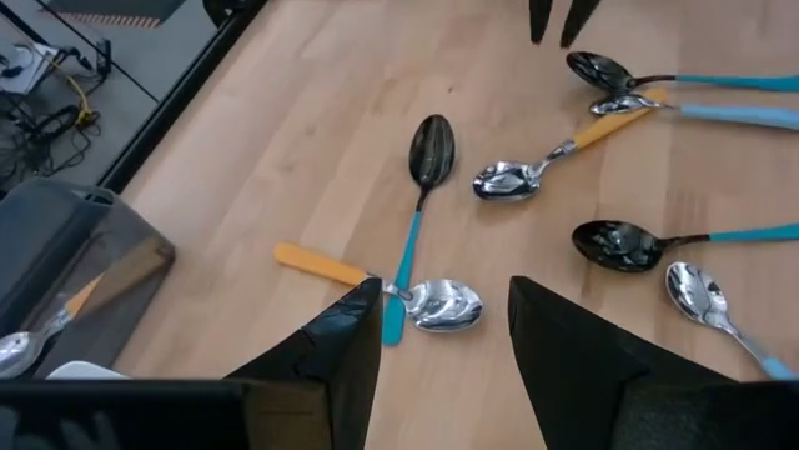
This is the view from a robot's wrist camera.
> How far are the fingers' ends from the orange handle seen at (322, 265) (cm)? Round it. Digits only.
24
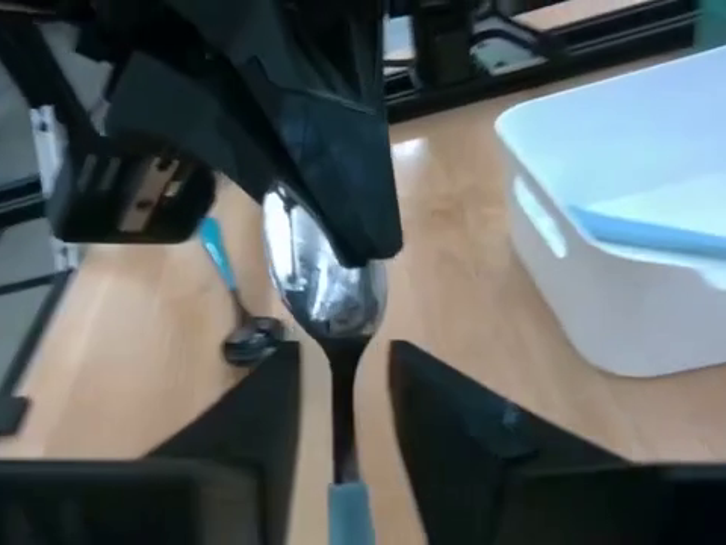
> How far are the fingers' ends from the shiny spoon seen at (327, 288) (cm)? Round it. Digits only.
2
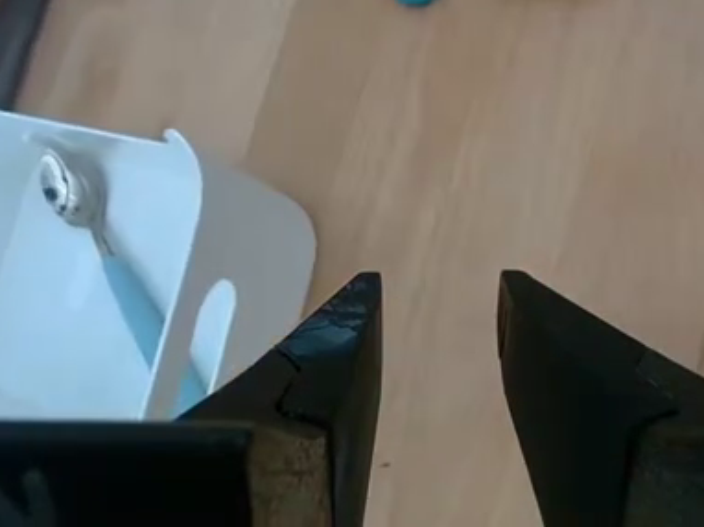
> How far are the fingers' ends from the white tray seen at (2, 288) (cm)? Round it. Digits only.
27
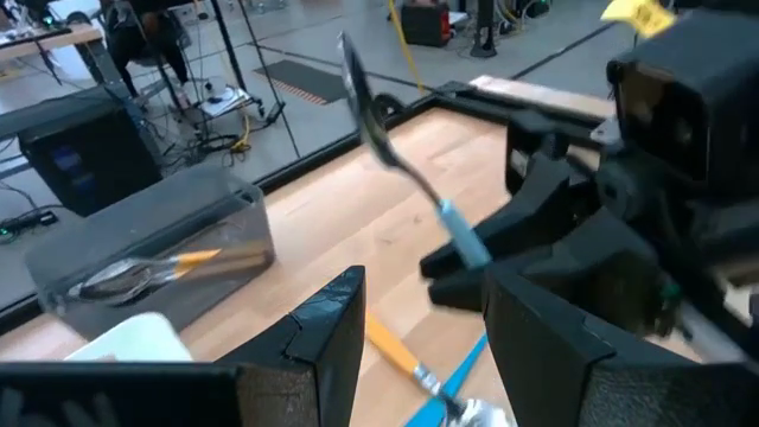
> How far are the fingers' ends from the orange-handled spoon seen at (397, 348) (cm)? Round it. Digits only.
22
